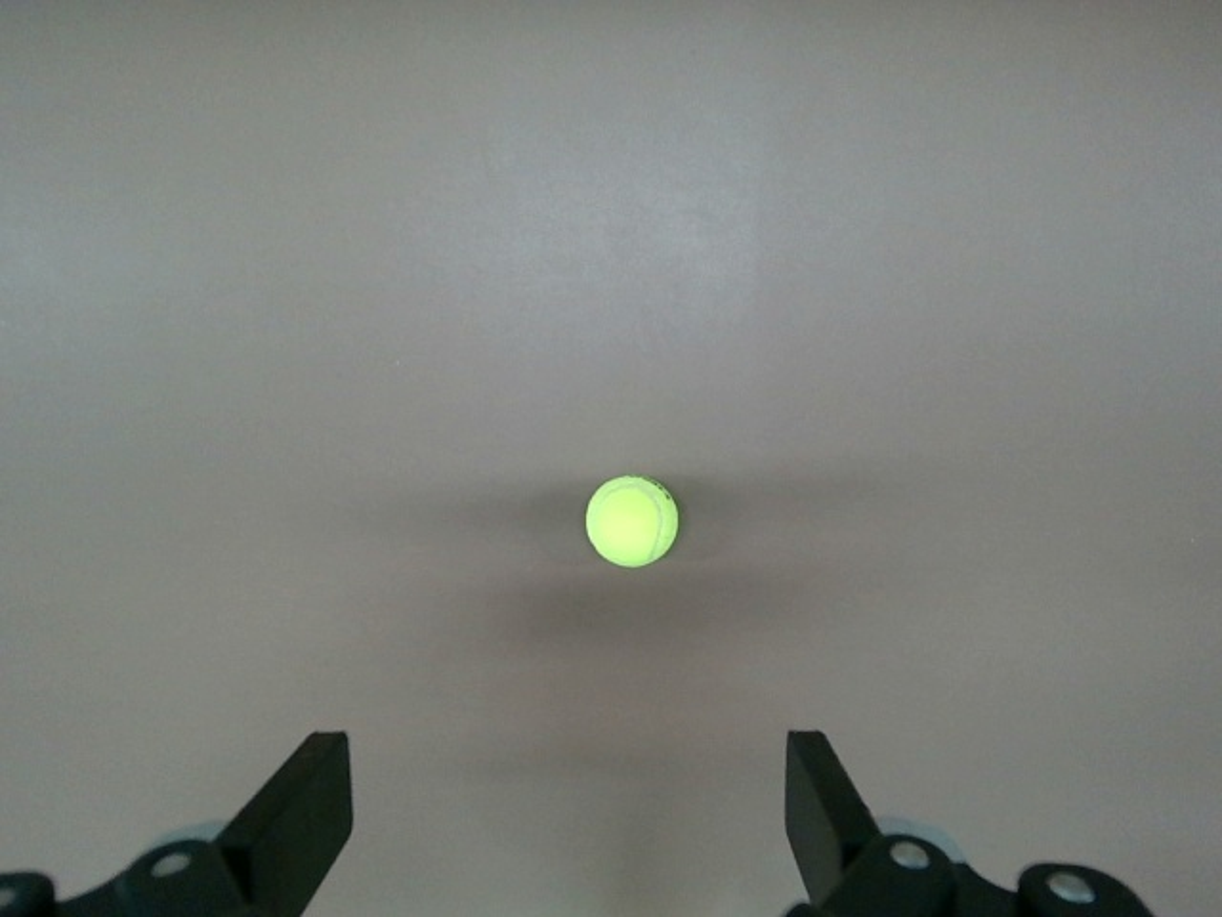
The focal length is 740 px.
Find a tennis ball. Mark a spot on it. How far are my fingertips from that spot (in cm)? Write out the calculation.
Where the fingertips would meet: pixel (570, 746), depth ≈ 16.4 cm
Tennis ball: pixel (632, 520), depth ≈ 48.6 cm
Forward = object depth − fingertip depth = 48.6 − 16.4 = 32.2 cm
Right of the fingertips ≈ 2.1 cm
Down from the fingertips ≈ -2.7 cm
Distance = √(forward² + right² + down²) = √(32.2² + 2.1² + (-2.7)²) = 32.4 cm
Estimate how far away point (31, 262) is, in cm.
55.4
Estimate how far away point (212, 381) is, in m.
0.563
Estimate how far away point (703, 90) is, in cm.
51.3
